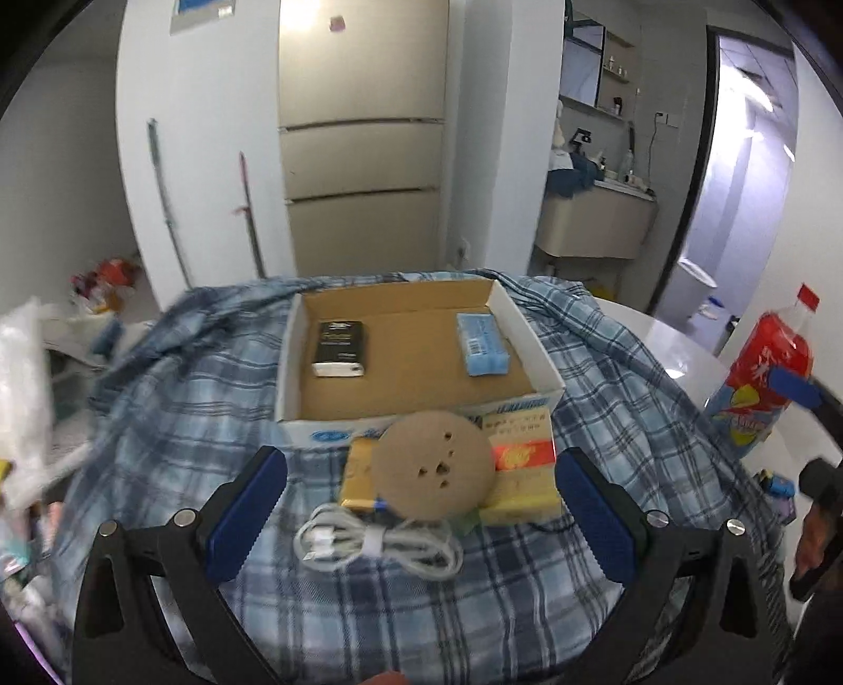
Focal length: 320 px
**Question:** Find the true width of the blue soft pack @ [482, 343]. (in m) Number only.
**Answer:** 0.046

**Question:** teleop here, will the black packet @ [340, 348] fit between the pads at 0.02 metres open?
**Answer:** no

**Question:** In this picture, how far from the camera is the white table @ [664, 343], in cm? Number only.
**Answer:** 40.8

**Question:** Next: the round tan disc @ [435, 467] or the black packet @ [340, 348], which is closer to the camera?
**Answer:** round tan disc

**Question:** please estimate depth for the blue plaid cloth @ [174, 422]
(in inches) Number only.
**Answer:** 10.1

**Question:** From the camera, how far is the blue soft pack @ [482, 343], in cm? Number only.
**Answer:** 32.6

